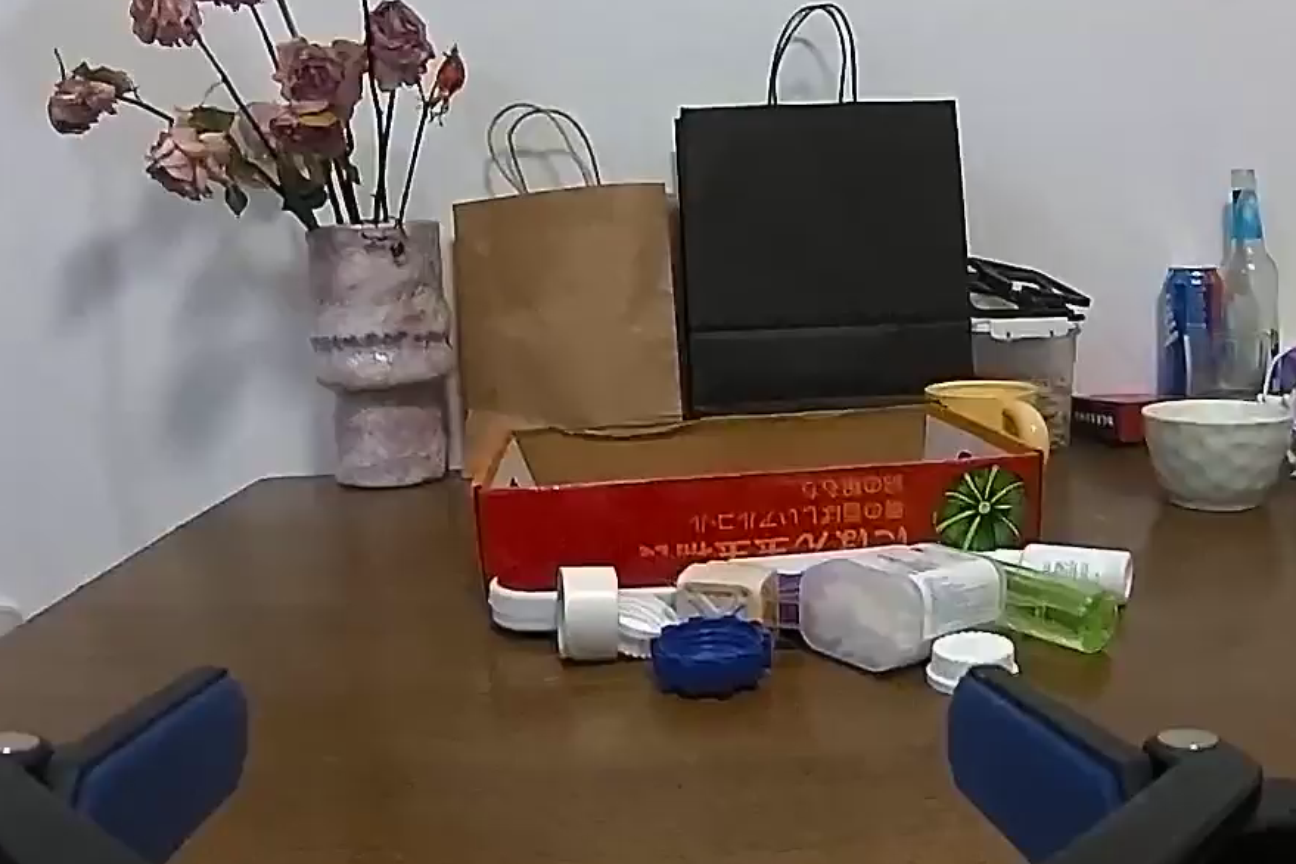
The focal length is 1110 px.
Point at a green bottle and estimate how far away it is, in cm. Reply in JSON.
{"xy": [1057, 605], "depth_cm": 48.5}
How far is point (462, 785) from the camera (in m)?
0.41
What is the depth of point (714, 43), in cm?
103.6
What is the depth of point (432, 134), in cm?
106.3
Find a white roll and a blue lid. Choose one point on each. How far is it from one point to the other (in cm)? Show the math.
White roll: pixel (589, 609), depth ≈ 51.1 cm
Blue lid: pixel (714, 653), depth ≈ 47.5 cm
Difference in the image plane ≈ 5.7 cm
Depth difference = 51.1 - 47.5 = 3.6 cm
Total distance = sqrt(difference in the image plane^2 + depth difference^2) = sqrt(5.7^2 + 3.6^2) = 6.7 cm
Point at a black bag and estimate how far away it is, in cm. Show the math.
Position in the image: (821, 255)
Edge pixels: (675, 238), (966, 220)
Size in the image = sqrt((966 - 675)^2 + (238 - 220)^2) = 292 px
Actual size ≈ 26.2 cm
Distance from the camera = focal length * actual size / size in the image = 1110 * 26.2 / 292 = 99.6 cm
